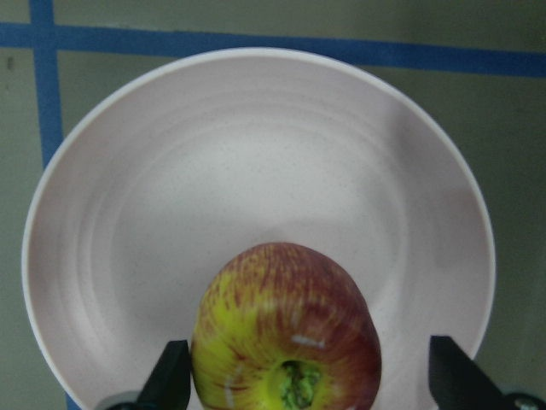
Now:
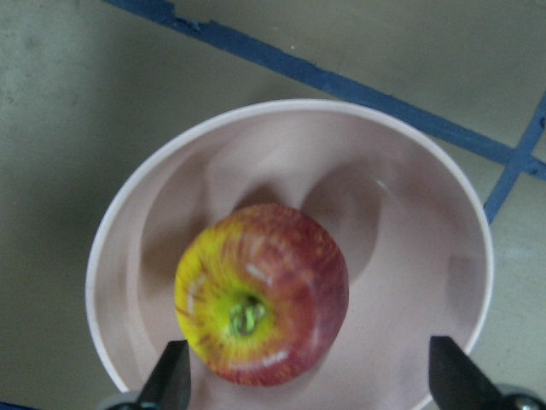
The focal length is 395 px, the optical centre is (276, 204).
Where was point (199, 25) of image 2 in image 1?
out of view
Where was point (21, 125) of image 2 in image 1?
out of view
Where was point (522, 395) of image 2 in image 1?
on the gripper
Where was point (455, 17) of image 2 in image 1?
out of view
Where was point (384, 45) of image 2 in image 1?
out of view
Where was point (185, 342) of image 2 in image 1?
on the gripper
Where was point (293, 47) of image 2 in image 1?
out of view
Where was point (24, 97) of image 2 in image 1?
out of view
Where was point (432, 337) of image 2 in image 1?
on the gripper
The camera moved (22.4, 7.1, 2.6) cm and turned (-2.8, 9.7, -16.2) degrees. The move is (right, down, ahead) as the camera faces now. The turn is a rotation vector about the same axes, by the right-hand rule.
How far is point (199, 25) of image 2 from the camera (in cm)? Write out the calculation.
Match in image 1: out of view, so can't triangulate
Depth ≈ 17.6 cm
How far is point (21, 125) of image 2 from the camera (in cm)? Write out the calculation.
Match in image 1: out of view, so can't triangulate
Depth ≈ 18.3 cm
